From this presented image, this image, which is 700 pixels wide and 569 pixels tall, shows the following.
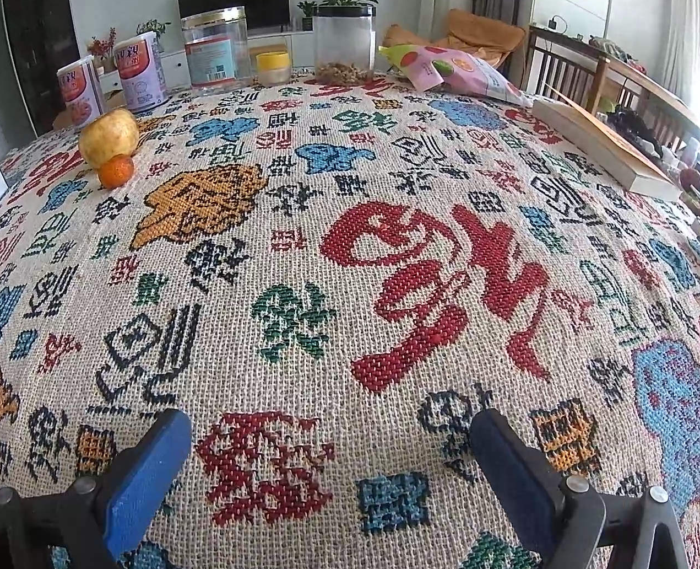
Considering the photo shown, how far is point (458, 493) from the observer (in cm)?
9.4

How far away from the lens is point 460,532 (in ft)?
0.28

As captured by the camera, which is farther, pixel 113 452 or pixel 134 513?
pixel 113 452

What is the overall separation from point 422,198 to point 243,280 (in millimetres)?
119

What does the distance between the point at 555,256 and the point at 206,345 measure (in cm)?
19.2

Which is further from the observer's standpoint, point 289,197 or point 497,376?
point 289,197

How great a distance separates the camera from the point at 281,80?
400 mm

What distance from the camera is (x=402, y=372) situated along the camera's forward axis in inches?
4.97

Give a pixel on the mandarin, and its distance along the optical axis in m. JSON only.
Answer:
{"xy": [116, 171], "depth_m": 0.212}

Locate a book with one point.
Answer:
(604, 143)

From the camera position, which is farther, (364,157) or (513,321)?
(364,157)

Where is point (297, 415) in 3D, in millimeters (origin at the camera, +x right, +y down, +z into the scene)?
(-18, 46, 113)

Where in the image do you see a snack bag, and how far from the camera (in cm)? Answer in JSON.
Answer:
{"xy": [456, 71], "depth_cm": 36.6}

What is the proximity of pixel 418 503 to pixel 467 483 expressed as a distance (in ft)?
0.06

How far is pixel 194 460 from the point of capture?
9.8 cm

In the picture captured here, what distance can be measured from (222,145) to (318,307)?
197 millimetres

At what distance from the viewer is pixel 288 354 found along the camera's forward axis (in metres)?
0.13

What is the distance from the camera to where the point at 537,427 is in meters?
0.11

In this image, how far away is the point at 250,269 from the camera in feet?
0.53

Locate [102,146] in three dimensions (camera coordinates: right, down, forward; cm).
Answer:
(-21.4, -12.9, 22.5)

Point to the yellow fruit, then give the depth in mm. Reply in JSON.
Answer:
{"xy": [109, 135], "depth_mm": 225}
